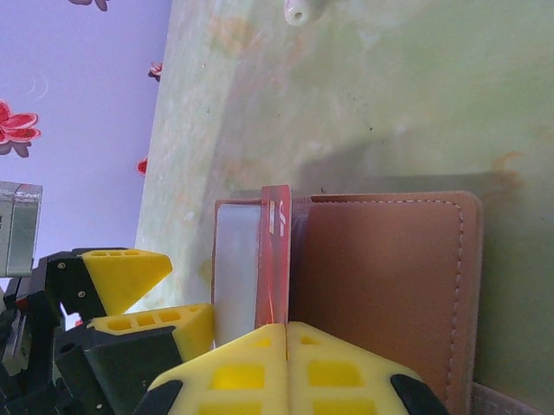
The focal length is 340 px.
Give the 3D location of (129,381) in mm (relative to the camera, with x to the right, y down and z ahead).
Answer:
(-66, 77, 147)

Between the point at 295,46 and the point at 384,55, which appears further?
the point at 295,46

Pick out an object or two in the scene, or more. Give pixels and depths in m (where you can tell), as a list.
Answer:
- card holder [381, 285]: 0.088 m
- red card [275, 246]

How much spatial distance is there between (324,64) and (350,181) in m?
0.057

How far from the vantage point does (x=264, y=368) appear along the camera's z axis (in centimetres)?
6.9

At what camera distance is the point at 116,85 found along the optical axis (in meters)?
0.584

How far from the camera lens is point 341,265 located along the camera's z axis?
102 millimetres

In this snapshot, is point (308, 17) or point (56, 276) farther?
point (56, 276)

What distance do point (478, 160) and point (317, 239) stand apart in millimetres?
53

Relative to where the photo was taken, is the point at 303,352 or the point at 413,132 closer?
the point at 303,352

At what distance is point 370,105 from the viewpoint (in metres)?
0.114

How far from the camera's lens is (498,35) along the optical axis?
0.079 meters

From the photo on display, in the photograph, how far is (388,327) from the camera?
0.085 m

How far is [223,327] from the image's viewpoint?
16.8cm

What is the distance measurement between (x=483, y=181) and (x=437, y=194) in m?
0.011

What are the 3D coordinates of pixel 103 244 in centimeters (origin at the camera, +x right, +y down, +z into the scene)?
(-31.8, 6.5, 60.6)

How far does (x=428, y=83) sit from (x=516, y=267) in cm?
5.4

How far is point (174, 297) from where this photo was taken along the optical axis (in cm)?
30.2
